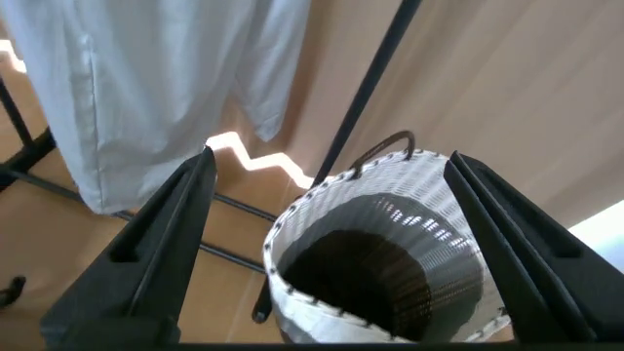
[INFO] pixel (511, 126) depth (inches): 32.2
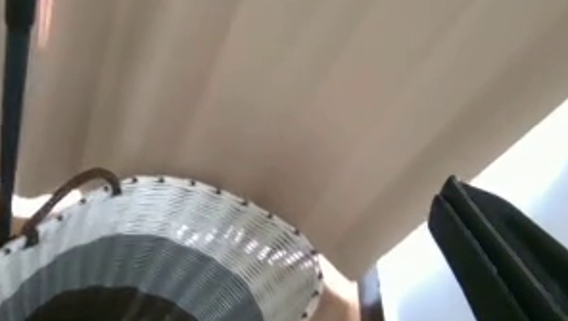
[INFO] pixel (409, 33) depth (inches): 38.3
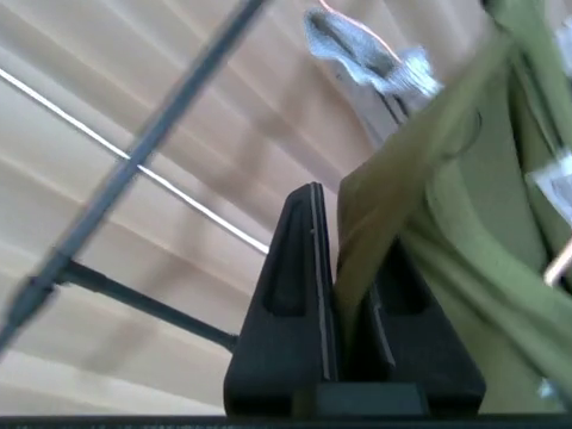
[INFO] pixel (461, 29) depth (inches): 38.7
